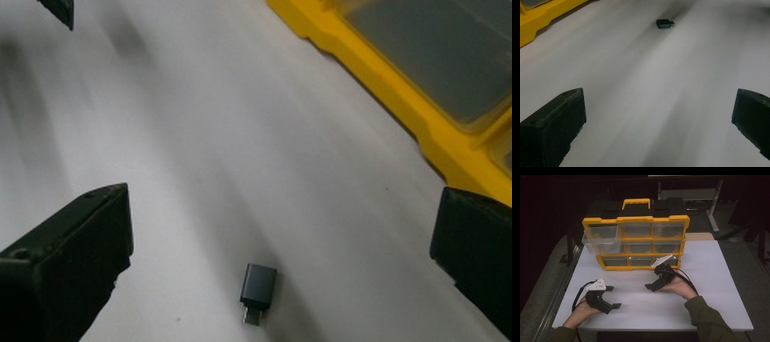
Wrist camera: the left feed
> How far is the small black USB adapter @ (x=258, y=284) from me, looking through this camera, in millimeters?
Roughly 146 millimeters.
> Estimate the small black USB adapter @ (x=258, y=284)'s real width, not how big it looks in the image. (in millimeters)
Roughly 14 millimeters.
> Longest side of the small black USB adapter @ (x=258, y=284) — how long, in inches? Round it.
Roughly 1 inch.
